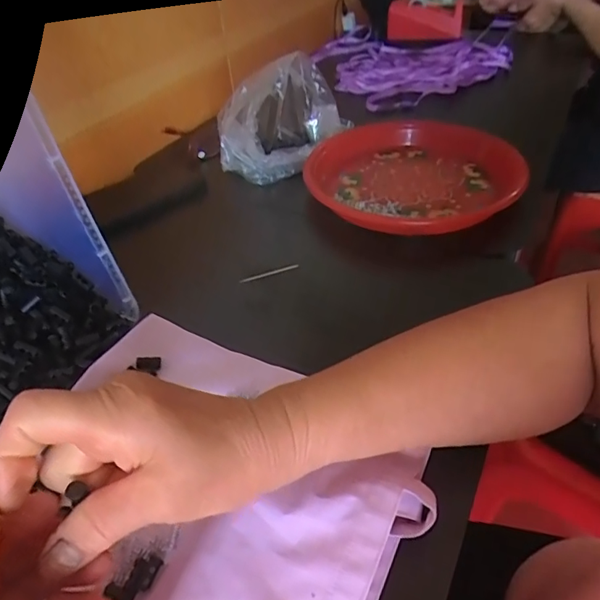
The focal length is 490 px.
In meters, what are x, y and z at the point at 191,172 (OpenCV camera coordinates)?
(-0.136, -0.160, 0.612)

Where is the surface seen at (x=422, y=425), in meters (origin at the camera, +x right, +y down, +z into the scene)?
(0.069, 0.070, 0.274)

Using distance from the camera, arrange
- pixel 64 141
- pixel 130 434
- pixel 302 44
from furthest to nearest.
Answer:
1. pixel 302 44
2. pixel 64 141
3. pixel 130 434

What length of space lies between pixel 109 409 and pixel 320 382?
4.37 inches

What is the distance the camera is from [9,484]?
0.21 metres

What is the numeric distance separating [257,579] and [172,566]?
0.05m

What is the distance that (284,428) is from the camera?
0.24 metres

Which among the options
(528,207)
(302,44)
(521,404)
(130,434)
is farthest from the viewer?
(528,207)

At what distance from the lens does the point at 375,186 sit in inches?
21.98

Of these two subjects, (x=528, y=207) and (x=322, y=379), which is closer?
(x=322, y=379)

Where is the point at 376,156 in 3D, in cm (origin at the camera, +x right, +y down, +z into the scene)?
(9.6, -17.9, 60.8)

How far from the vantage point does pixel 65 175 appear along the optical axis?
0.34 metres

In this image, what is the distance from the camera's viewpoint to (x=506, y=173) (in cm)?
54.1

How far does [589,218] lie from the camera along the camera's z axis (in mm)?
1130

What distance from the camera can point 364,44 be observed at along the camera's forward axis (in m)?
0.93

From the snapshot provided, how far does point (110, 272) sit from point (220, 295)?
0.13 meters

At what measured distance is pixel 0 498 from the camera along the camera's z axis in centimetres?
21.0

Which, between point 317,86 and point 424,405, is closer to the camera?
point 424,405

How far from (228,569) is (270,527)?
0.03 meters

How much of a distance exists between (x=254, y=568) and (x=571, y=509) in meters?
0.51

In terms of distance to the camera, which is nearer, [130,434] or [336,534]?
[130,434]

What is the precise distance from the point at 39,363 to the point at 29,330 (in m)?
0.03

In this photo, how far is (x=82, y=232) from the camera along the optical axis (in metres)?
0.37
